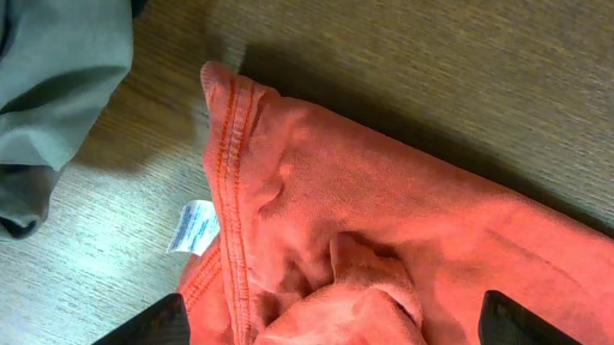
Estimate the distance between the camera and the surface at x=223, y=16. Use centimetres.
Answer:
17.8
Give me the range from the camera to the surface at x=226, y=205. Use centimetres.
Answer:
16.9
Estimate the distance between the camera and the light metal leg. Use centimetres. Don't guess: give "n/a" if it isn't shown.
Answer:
n/a
